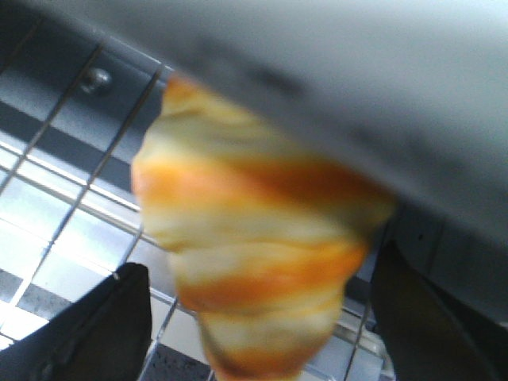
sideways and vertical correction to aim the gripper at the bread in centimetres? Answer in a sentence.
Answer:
It needs 0.0cm right and 2.5cm up.
